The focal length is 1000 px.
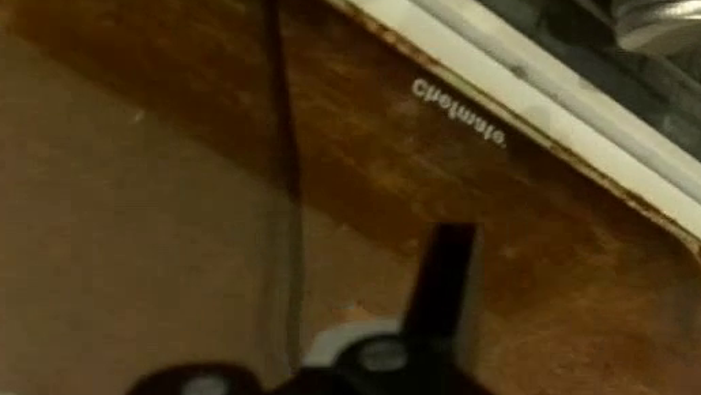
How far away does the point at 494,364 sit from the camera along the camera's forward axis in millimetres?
352

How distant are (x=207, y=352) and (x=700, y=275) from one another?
20.7cm

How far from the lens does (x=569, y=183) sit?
0.38 meters

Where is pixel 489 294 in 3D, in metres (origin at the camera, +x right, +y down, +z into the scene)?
(0.050, 0.035, 0.357)

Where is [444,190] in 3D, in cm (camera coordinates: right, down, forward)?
(3.4, -0.3, 35.7)

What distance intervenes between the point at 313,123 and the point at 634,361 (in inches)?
6.11

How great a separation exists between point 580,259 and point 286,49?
0.446 ft

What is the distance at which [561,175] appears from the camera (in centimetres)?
38.0

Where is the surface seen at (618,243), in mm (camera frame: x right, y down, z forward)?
(106, 19, 386)

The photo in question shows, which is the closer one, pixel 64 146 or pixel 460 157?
pixel 64 146

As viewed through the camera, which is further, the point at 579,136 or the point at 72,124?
the point at 579,136

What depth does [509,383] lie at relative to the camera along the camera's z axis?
353 millimetres

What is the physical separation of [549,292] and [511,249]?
0.02 metres

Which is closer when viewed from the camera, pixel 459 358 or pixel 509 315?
pixel 459 358

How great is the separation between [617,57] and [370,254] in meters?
0.13

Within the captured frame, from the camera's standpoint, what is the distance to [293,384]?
12.1cm

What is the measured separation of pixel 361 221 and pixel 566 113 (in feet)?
0.27

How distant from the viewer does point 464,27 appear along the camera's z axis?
0.34 m

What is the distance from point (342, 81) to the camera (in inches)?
13.67

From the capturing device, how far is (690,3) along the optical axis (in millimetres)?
283

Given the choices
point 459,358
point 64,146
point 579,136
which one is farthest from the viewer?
point 579,136

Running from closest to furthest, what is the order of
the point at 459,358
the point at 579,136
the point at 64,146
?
the point at 459,358 → the point at 64,146 → the point at 579,136

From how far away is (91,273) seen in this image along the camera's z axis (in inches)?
11.86
